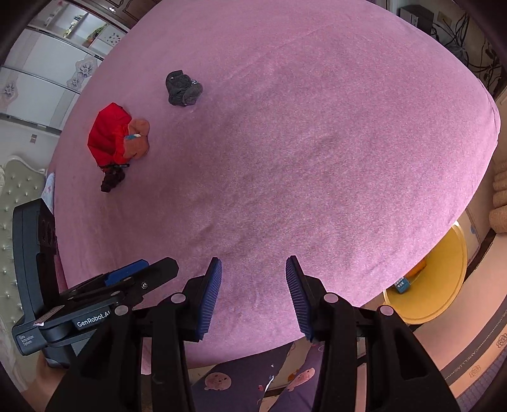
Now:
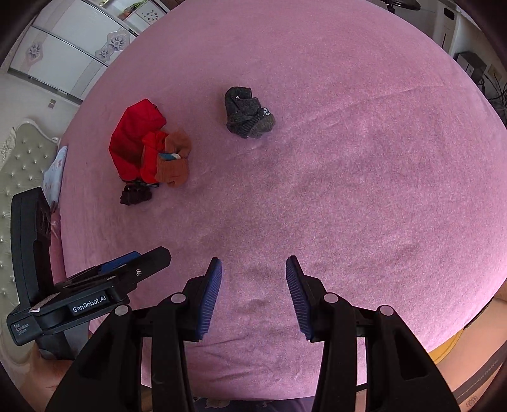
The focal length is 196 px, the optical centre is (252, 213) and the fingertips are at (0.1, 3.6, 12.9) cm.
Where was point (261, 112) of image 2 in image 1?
[189, 83]
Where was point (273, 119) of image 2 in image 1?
[200, 85]
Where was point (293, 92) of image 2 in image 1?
[216, 65]
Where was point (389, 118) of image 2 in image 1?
[291, 55]
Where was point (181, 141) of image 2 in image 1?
[141, 125]
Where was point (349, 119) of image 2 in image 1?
[258, 67]
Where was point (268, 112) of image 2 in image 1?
[196, 82]
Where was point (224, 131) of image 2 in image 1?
[170, 107]
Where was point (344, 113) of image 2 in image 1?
[254, 65]
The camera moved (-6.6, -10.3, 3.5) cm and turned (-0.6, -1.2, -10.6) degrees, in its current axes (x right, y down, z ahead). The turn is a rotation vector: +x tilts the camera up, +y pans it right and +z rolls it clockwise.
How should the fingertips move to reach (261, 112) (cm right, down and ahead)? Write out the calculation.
In image 1: (189, 83)
Lens distortion: too large to triangulate
Estimated depth ≈ 22.0 cm
Right of the camera ≈ 1.1 cm
Down from the camera ≈ -12.5 cm
Offset = (right, down, depth) − fingertips = (1.1, -12.5, 22.0) − (0.1, 3.6, 12.9) = (1.0, -16.1, 9.1) cm
Between the fingers? no
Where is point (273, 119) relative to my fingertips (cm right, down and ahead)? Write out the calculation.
In image 1: (200, 85)
Lens distortion: too large to triangulate
Estimated depth ≈ 22.3 cm
Right of the camera ≈ 2.6 cm
Down from the camera ≈ -11.7 cm
Offset = (right, down, depth) − fingertips = (2.6, -11.7, 22.3) − (0.1, 3.6, 12.9) = (2.5, -15.3, 9.4) cm
Between the fingers? no
